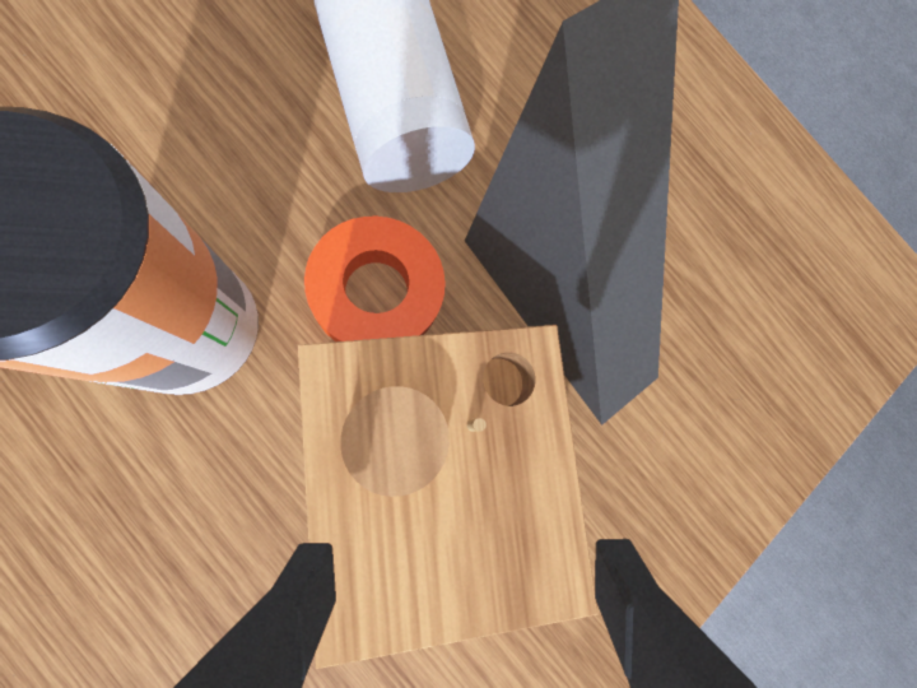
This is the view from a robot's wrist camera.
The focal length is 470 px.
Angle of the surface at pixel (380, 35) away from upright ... 76 degrees
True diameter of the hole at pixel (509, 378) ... 20 millimetres
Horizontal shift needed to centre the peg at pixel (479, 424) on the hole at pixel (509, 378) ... 22 millimetres
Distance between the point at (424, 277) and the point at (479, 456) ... 102 millimetres
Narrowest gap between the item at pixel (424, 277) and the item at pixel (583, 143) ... 23 millimetres
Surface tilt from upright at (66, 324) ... 45 degrees
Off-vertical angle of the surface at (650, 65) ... 41 degrees
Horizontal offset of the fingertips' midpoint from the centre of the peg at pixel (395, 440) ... 36 millimetres
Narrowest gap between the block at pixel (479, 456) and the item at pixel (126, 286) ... 34 millimetres
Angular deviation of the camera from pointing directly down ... 14 degrees
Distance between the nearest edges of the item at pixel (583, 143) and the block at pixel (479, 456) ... 19 millimetres
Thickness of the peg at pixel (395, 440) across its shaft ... 35 millimetres
